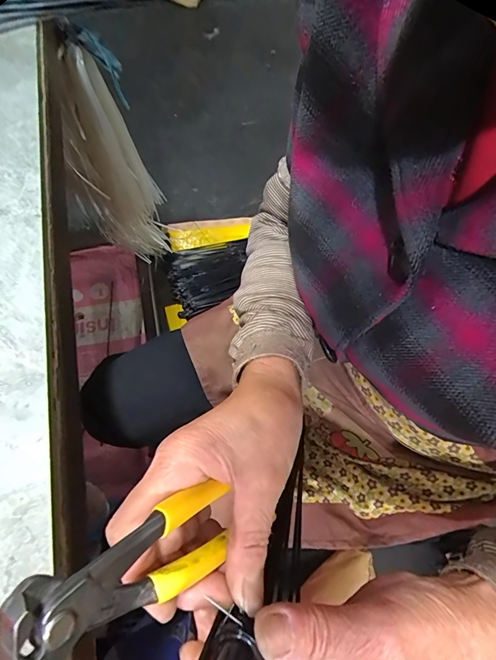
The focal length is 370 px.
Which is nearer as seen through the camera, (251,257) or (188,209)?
(251,257)

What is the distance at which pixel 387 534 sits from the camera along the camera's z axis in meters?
0.39

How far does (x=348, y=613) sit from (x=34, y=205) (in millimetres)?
427

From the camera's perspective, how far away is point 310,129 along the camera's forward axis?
0.740 ft

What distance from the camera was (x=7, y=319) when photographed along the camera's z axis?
33.2 cm

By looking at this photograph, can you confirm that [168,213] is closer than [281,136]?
Yes

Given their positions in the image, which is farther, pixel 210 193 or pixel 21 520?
pixel 210 193

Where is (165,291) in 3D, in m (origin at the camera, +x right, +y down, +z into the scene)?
(-0.302, -0.142, 1.333)

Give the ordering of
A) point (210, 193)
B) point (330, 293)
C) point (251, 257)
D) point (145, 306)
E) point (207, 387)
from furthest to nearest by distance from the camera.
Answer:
point (210, 193)
point (145, 306)
point (207, 387)
point (251, 257)
point (330, 293)

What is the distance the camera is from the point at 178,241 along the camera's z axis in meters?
1.26

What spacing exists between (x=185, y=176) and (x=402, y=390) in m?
1.39

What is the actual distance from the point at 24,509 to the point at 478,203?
34.9 centimetres

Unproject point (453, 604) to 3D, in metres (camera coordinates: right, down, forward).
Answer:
(0.106, 0.141, 0.188)

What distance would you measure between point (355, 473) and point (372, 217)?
0.27 metres

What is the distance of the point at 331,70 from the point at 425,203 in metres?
0.10

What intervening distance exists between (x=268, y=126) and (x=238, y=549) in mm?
1823

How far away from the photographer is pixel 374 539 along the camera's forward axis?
390mm

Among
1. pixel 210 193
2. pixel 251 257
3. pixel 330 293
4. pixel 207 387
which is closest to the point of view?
pixel 330 293

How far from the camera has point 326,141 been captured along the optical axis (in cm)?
22.7

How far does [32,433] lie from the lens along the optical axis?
0.946 ft

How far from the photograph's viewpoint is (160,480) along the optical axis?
180 mm

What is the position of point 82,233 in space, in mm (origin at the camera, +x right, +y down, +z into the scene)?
(-493, -288, 1091)

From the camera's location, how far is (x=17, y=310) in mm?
333
